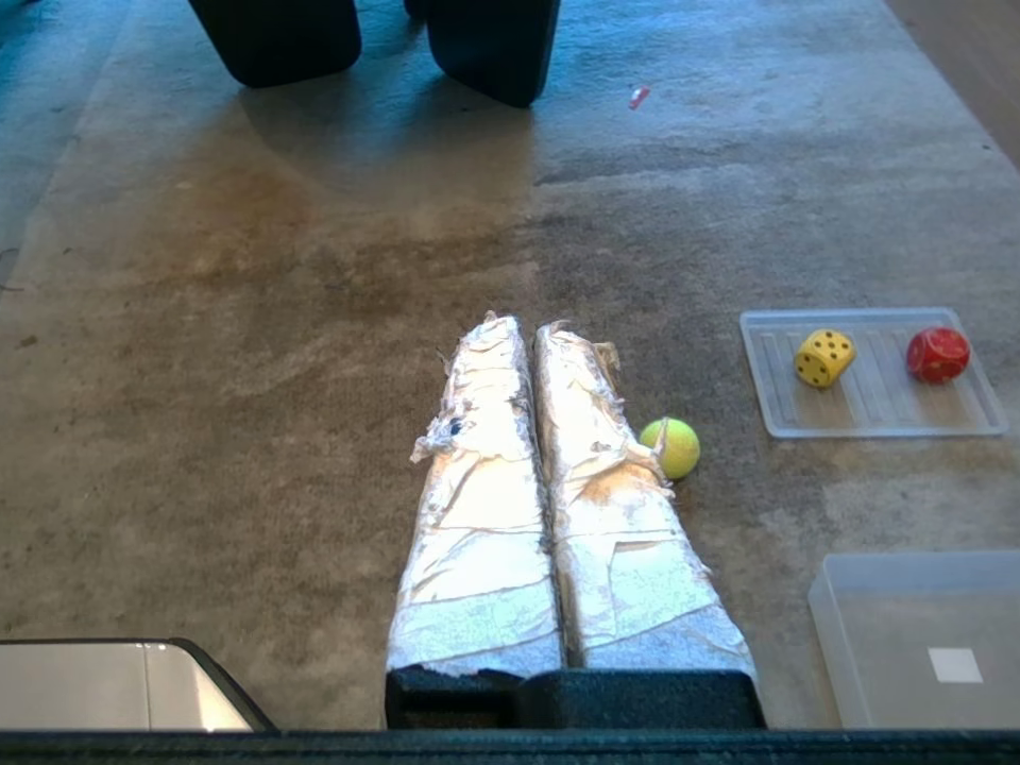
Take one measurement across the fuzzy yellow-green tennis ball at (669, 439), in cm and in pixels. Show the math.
True span ≈ 6.3 cm
Endpoints: (655, 421), (692, 469)
Span in the image = √((692 - 655)² + (469 - 421)²) = 61 px
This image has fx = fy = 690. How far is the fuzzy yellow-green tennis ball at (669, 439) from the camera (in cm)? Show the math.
Depth = focal length × true span / span in the image = 690 × 6.3 / 61 = 71.3 cm
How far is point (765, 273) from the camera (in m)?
0.919
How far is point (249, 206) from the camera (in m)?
1.061
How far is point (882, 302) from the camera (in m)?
0.882
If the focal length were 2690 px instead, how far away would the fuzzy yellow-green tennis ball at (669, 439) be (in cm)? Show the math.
Depth = focal length × true span / span in the image = 2690 × 6.3 / 61 = 277.8 cm
